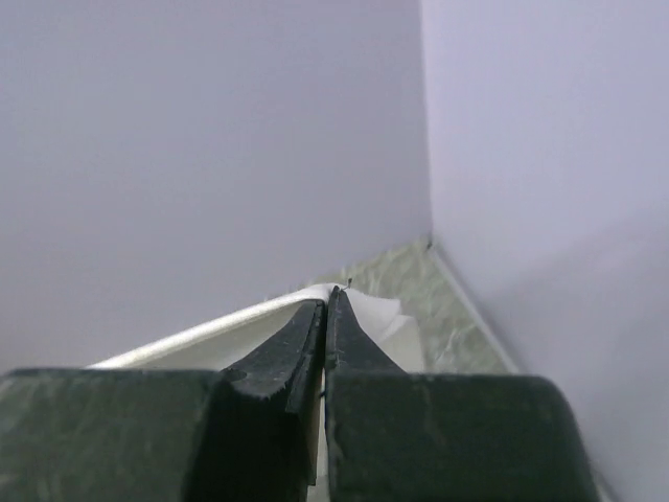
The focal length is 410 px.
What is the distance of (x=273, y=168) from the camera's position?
0.625m

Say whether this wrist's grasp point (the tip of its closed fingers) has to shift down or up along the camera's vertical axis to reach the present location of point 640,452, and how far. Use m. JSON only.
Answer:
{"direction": "down", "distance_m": 0.197}

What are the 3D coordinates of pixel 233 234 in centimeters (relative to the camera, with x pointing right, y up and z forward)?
(-18.2, 2.4, 68.3)

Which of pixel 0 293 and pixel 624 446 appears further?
pixel 0 293

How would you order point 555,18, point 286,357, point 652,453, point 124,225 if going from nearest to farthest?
point 286,357 → point 555,18 → point 652,453 → point 124,225

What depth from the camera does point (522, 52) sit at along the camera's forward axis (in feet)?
1.258

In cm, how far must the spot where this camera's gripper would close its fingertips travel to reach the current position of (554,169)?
34.3

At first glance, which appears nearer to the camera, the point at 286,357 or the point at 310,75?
the point at 286,357

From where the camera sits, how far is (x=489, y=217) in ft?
1.871

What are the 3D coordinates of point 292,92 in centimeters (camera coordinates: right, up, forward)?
(-6.9, 21.3, 55.7)

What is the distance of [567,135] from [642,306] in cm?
16.5

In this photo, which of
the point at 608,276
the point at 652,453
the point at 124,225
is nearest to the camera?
the point at 608,276

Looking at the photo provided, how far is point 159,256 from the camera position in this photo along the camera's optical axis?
0.664 m

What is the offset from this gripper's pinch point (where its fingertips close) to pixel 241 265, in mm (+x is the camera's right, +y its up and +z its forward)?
(-174, -10, 582)

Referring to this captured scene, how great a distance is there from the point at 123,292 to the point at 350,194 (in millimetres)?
417

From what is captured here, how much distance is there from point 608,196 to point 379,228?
0.462m

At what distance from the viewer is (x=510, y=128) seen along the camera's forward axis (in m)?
0.446

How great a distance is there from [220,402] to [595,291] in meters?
0.458

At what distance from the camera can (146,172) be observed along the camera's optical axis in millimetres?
565

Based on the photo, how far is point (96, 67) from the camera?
46.4 cm

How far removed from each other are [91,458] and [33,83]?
1.883 feet

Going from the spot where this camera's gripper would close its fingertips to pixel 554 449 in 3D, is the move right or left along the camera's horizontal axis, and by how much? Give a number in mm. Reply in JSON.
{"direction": "right", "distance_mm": 21}

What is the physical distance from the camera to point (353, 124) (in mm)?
619

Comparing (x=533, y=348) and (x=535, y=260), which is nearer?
(x=535, y=260)

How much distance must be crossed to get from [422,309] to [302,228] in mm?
253

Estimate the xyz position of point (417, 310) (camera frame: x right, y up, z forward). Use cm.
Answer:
(13.1, -10.6, 72.1)

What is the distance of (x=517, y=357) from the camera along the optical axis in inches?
24.64
